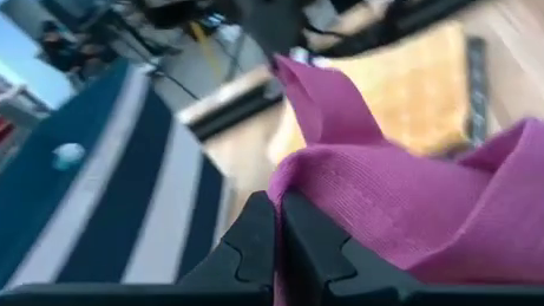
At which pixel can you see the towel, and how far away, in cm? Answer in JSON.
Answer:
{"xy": [309, 178], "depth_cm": 11.6}

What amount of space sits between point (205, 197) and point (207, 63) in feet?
9.98

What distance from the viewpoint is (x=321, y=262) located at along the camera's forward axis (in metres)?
0.07

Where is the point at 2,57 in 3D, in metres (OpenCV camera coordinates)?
(-2.799, -0.993, 3.714)

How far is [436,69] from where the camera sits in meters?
0.47

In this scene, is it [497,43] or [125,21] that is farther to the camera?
[125,21]

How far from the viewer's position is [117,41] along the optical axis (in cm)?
391.4

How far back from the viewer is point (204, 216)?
0.50 m

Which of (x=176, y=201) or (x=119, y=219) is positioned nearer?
(x=119, y=219)

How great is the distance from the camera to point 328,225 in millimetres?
83

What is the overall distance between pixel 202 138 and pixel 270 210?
0.70m

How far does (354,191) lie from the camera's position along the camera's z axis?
0.12 m

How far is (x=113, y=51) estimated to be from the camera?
391.8 cm

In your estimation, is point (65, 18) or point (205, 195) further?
point (65, 18)

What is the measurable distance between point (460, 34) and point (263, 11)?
341 millimetres

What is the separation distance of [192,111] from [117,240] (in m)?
0.60

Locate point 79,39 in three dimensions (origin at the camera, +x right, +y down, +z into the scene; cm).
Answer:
(-199.3, -117.3, 376.9)

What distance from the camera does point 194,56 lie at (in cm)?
376.4
